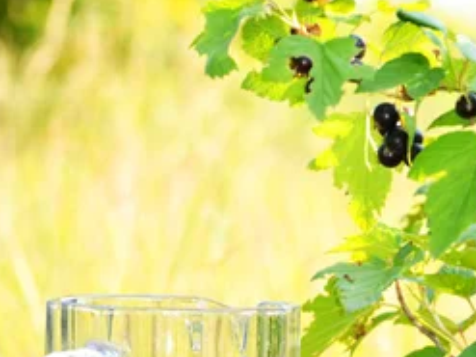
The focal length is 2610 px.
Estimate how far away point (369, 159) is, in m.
1.129
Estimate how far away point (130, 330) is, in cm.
111.5
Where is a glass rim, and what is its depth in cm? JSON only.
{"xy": [168, 305], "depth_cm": 116.0}
